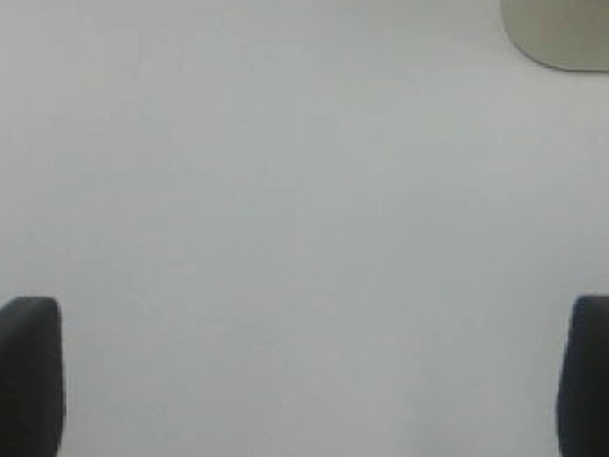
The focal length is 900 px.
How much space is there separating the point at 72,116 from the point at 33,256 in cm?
6.8

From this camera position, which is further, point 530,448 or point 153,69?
point 153,69

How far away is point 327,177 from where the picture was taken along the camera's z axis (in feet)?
1.24

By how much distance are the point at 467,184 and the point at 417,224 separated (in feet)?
0.09

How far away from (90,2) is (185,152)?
99 mm

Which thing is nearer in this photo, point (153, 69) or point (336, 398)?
point (336, 398)

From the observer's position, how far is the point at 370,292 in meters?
0.35

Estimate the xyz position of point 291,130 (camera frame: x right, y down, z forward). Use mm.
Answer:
(-5, -42, 388)

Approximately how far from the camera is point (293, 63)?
40.4 cm

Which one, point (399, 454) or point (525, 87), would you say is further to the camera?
point (525, 87)

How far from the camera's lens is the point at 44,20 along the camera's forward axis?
1.372 ft

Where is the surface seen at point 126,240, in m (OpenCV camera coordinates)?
(-0.072, 0.004, 0.365)

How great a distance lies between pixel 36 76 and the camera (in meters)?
0.40

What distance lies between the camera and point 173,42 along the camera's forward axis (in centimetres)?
41.1

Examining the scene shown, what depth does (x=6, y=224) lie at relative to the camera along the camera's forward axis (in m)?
0.37

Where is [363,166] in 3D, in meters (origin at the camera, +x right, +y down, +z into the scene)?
(0.025, -0.026, 0.379)

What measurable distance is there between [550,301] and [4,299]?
21.0 centimetres

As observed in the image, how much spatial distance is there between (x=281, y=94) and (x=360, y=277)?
95mm

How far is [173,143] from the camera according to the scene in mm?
386

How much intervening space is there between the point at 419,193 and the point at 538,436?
0.340ft

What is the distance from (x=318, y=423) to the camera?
0.33 m
